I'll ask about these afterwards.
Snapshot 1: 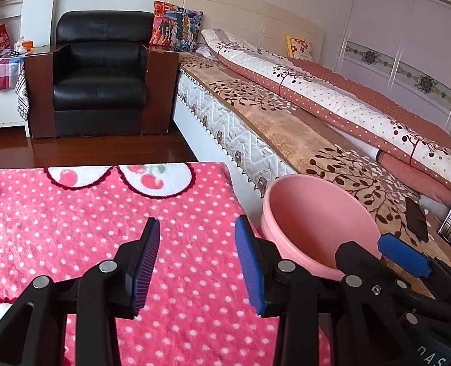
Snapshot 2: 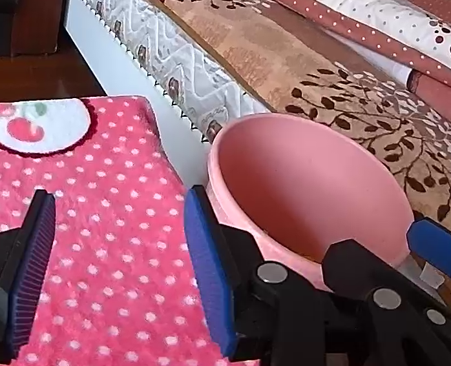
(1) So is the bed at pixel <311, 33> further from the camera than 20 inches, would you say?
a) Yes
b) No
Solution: a
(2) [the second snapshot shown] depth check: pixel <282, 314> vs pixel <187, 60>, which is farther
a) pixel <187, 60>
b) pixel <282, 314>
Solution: a
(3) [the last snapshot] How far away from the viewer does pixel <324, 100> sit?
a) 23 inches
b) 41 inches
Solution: a
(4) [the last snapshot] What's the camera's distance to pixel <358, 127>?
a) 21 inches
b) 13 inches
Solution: a
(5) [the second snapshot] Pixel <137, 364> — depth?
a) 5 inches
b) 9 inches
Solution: b
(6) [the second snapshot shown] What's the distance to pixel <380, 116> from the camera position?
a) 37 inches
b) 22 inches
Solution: b
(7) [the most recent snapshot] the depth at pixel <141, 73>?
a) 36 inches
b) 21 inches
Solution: a
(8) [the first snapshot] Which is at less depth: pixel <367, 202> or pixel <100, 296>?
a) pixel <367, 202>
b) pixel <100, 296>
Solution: b
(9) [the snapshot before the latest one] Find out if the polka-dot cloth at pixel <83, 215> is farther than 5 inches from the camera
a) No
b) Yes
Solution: b
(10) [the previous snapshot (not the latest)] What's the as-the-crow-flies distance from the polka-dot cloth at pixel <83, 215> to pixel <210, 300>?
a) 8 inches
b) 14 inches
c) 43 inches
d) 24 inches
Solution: a
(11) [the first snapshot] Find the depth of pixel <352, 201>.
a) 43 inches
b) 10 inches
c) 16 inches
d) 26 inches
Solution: c
